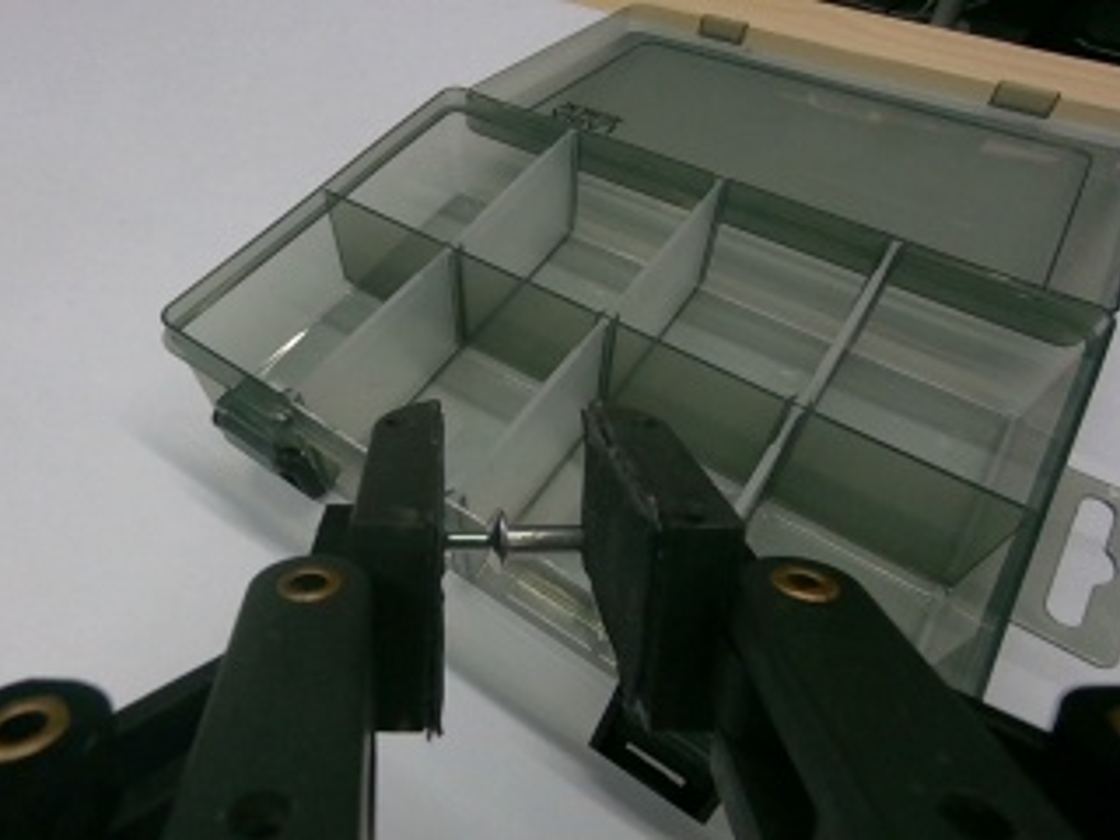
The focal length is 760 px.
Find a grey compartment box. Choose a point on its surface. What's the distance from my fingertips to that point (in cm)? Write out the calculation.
Where the fingertips would meet: pixel (510, 463), depth ≈ 11.2 cm
Grey compartment box: pixel (722, 236), depth ≈ 22.8 cm
Ahead = object depth - fingertip depth = 22.8 - 11.2 = 11.6 cm
Right of the fingertips ≈ 7.3 cm
Down from the fingertips ≈ -6.1 cm
Straight-line distance = √(ahead² + right² + down²) = √(11.6² + 7.3² + (-6.1)²) = 15.0 cm
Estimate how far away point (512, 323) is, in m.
0.212
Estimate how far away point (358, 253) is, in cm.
23.7
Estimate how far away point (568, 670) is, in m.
0.177
